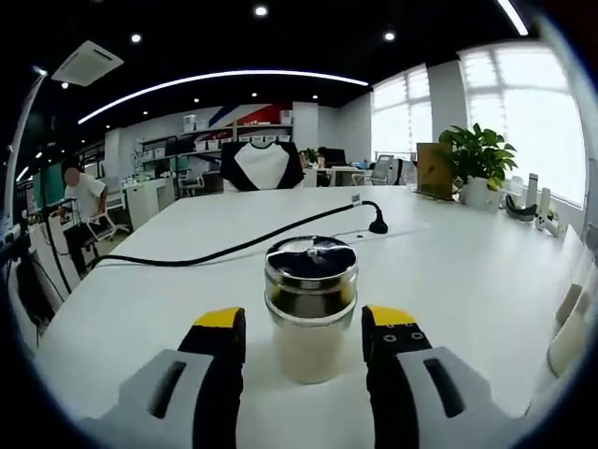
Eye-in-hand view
point column 262, row 72 distance from viewpoint ... 104.1 inches
point column 184, row 146 camera depth ... 110.4 inches
point column 419, row 181 z distance from camera ... 31.4 inches
closest between point column 371, row 294 and point column 473, row 233 ... Point column 371, row 294
camera depth of point column 375, row 112 ... 138.0 inches
point column 285, row 372 z distance from camera ... 4.0 inches
estimated 3D distance, point column 371, row 294 to point column 184, row 146 ... 145.9 inches
